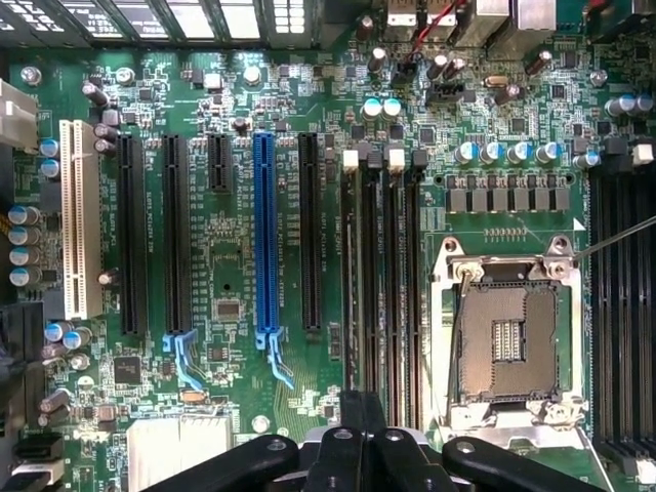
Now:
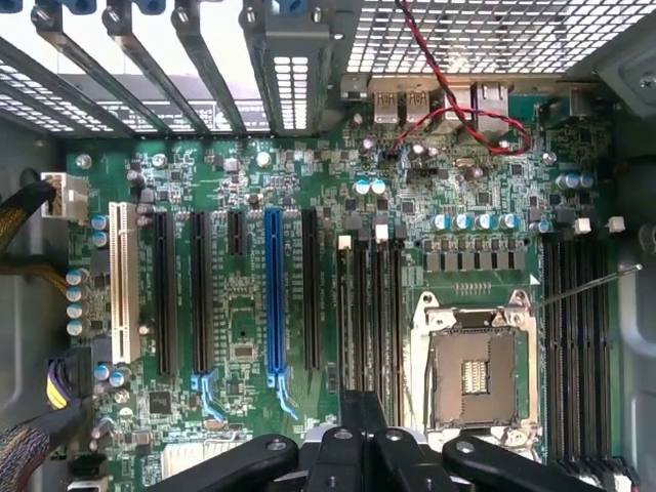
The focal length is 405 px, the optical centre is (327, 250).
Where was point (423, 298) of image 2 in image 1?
[445, 246]
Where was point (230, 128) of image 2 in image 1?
[212, 35]
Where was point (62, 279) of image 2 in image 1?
[4, 217]
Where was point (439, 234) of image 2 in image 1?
[464, 168]
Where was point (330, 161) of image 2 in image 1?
[333, 79]
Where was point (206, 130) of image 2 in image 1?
[182, 36]
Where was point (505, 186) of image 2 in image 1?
[544, 111]
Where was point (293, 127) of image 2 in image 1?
[288, 30]
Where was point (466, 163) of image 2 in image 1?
[498, 82]
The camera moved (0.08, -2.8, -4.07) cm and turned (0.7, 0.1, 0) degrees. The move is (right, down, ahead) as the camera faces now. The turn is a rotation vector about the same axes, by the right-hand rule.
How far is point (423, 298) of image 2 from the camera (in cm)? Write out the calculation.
Same point in image 1: (445, 246)
Lens distortion: small
Without the rotation = (445, 246) rotated by (-0.7, -0.1, 0) degrees = (444, 251)
Parallax in y = 251 - 298 = -47 px
Pixels from centre = 251 - 250 = 1 px
Depth = (focal length · move down - pixels from centre · move ahead) / parallax = (405 · (-2.8) - 1 · (-4.07)) / (-47) = (-1134 - (-4.07)) / (-47) = -1129.93 / (-47) = 24.0 cm
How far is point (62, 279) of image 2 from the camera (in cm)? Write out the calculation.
Same point in image 1: (4, 217)
Lens distortion: small
Without the rotation = (4, 217) rotated by (-0.7, -0.1, 0) degrees = (3, 222)
Parallax in x = 3 - 62 = -59 px
Pixels from centre = 3 - 327 = -324 px
Depth = (focal length · move right - pixels from centre · move ahead) / parallax = (405 · 0.08 - (-324) · (-4.07)) / (-59) = (32.4 - 1318.68) / (-59) = -1286.28 / (-59) = 21.8 cm
